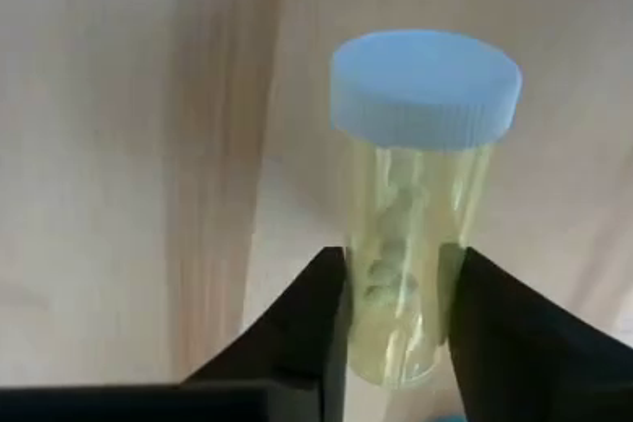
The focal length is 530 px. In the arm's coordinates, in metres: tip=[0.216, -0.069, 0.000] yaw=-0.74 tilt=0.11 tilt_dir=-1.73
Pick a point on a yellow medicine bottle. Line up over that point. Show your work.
Yellow medicine bottle: at (409, 205)
Going straight down, the gripper lands at: (409, 273)
Offset right in the image ≈ -0.003 m
Offset up in the image ≈ 0.021 m
Image right, in the arm's axes = (cos(yaw), sin(yaw)) = (cos(-0.74), sin(-0.74)) = (0.738, -0.674)
Image up, in the arm's axes = (-sin(yaw), cos(yaw)) = (0.674, 0.738)
Move = offset right × image right + offset up × image up = -0.003 × (0.738, -0.674) + 0.021 × (0.674, 0.738) = (0.012, 0.018) m
New position = tip + move = (0.216, -0.069) + (0.012, 0.018) = (0.228, -0.051) m
Length of the move = √(0.012² + 0.018²) = 0.022 m
Lined up before the move (within 0.02 m)? 0.022 ≥ 0.02, so no
